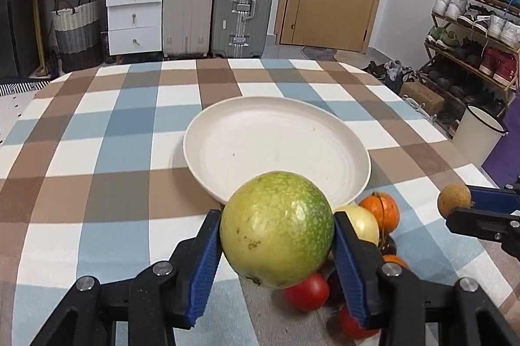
Please work out how wide the green fruit @ (278, 221) is. Report lengths in inches. Tell me briefly.

Best guess: 1.8 inches.

Which is the far one, the cream plate or the green fruit @ (278, 221)? Tell me briefly.

The cream plate is farther.

